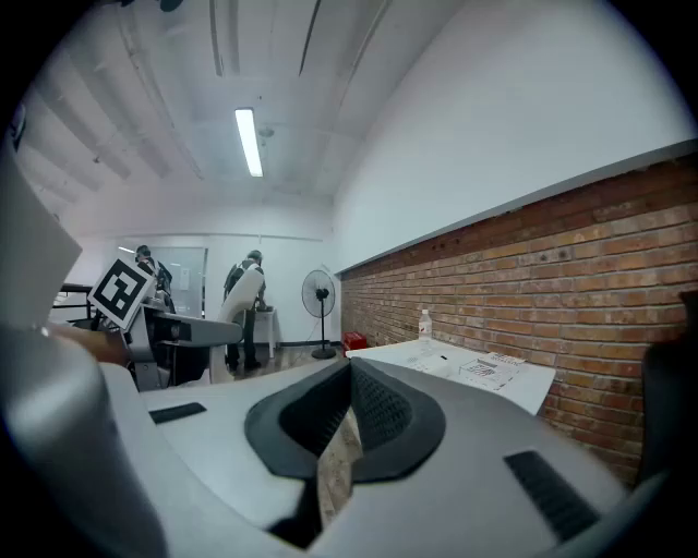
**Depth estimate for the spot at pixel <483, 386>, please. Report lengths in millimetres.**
408 millimetres.

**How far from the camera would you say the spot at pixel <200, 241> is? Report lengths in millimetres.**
2700 millimetres.

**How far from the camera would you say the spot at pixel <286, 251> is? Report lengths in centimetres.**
318.4 centimetres.

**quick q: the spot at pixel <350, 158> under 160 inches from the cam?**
Yes.

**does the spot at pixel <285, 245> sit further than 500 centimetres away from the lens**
No.

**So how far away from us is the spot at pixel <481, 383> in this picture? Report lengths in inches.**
16.4 inches.

